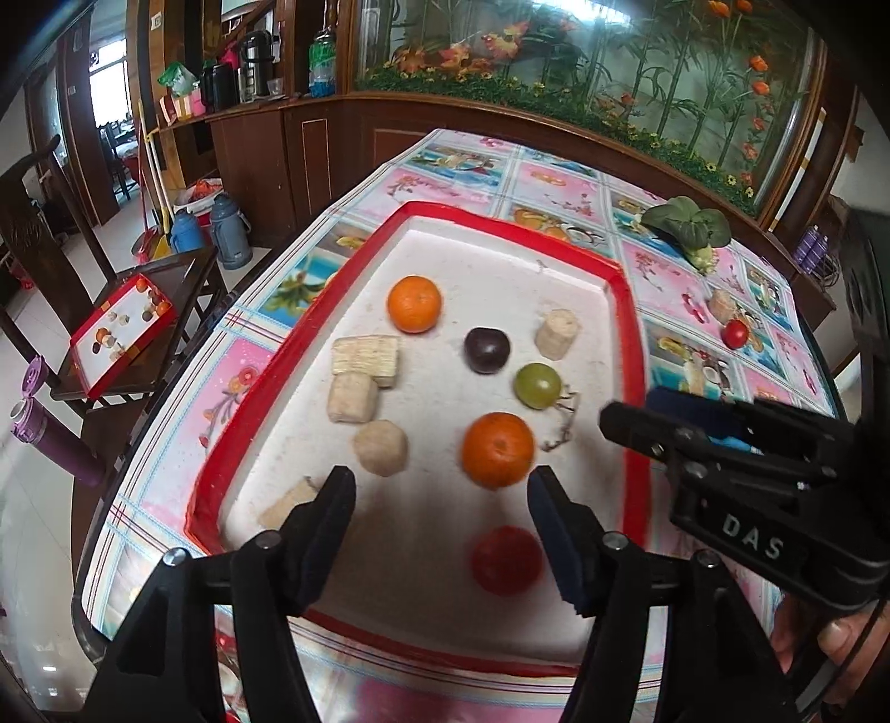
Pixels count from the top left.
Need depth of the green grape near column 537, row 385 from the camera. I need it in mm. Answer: I'd estimate 181 mm.
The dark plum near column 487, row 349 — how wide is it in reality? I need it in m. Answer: Somewhere near 0.027 m.
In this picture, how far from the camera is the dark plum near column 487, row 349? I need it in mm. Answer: Maybe 190 mm.
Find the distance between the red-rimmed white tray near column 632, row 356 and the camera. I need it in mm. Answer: It's roughly 204 mm from the lens.
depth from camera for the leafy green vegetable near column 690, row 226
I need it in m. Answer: Close to 0.330 m.
